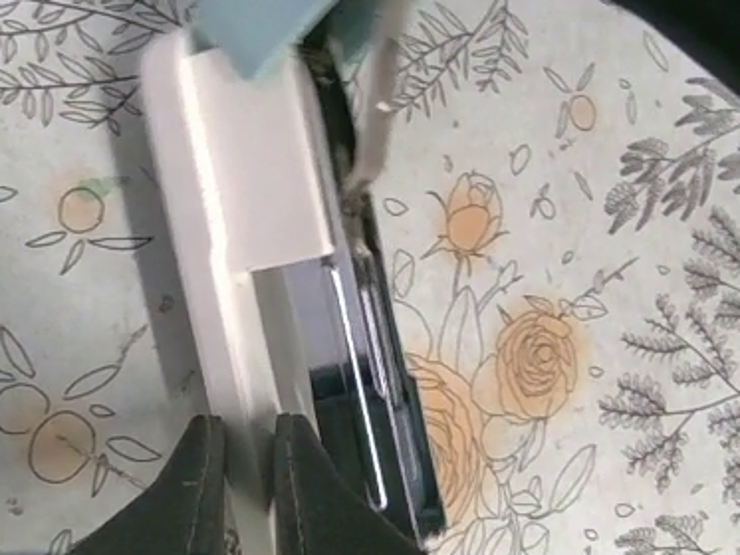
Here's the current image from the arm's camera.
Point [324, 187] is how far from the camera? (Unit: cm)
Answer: 14.2 centimeters
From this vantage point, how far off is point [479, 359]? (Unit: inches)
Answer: 7.9 inches
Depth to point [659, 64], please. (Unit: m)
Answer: 0.243 meters
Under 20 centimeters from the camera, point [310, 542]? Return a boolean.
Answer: true
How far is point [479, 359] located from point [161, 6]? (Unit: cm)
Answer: 10.3 centimeters
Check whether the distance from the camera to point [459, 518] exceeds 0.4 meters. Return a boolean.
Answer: false
